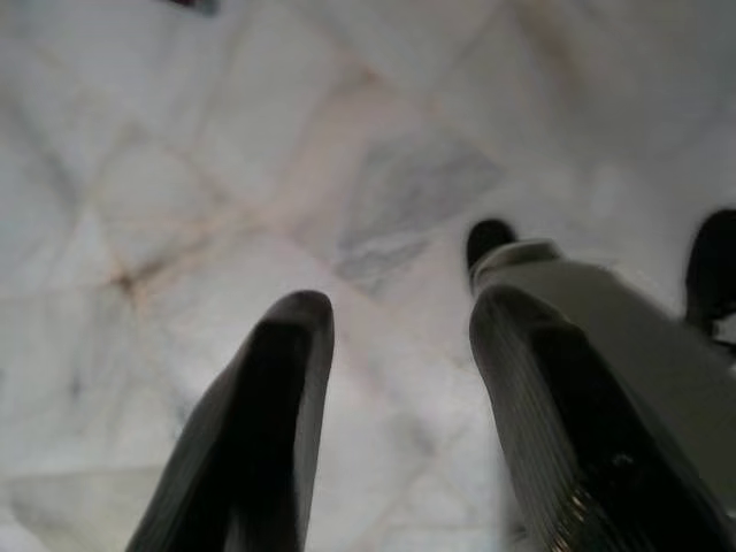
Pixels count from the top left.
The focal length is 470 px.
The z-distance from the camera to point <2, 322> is 83.6 cm.
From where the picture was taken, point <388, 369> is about 69.3 cm away.
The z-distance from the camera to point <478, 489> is 69.7 cm.
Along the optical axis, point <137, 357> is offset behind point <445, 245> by 12.2 cm.
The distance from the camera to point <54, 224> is 79.1 cm.
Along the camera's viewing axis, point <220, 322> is 72.3 cm out.
